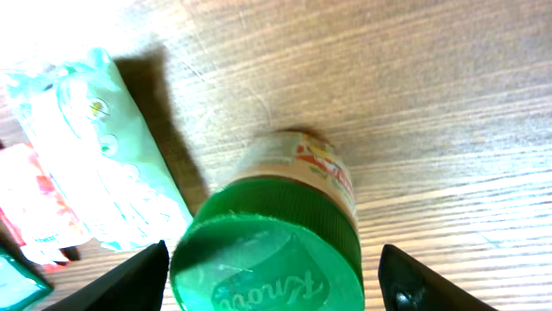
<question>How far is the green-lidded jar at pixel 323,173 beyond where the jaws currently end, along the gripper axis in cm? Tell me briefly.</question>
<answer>Close to 2.8 cm.</answer>
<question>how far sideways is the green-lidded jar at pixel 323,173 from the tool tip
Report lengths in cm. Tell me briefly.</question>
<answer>Approximately 2.0 cm to the right.</answer>
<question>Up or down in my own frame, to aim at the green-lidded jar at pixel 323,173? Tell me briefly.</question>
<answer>Up, in the camera frame.</answer>
